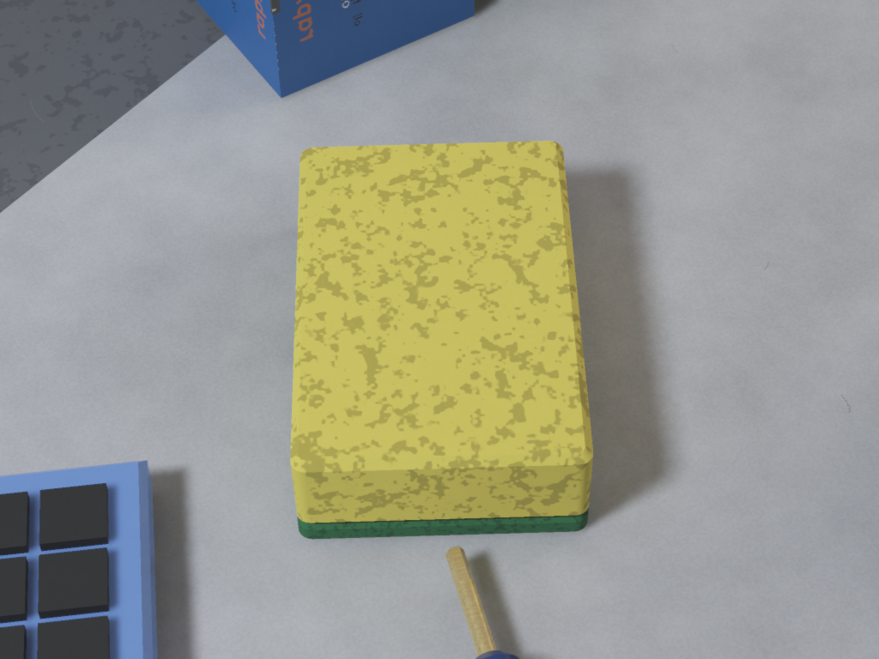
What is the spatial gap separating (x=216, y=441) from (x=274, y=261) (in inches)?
2.54

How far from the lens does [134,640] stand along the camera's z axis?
0.431 metres

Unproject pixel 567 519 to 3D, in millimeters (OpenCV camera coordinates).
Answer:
(32, 47, 462)

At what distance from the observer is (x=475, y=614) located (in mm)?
440

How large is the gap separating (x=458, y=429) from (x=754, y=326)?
0.104 meters

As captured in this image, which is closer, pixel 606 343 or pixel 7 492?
pixel 7 492

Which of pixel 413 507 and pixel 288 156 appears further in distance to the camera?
pixel 288 156

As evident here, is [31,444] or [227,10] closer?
[31,444]

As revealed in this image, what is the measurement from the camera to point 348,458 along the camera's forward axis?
444 mm

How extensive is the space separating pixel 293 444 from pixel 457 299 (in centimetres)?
6.0

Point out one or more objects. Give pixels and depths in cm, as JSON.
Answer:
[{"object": "sponge", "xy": [438, 343], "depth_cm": 46.7}]

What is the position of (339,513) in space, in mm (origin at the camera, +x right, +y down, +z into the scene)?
(-24, 45, 457)

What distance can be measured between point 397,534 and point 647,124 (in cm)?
16.6

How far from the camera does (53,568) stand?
0.441 meters

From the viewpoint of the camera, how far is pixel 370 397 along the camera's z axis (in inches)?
17.94

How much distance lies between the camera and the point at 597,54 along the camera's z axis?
0.583 m

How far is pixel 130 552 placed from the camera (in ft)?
1.468

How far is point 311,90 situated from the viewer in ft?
1.884
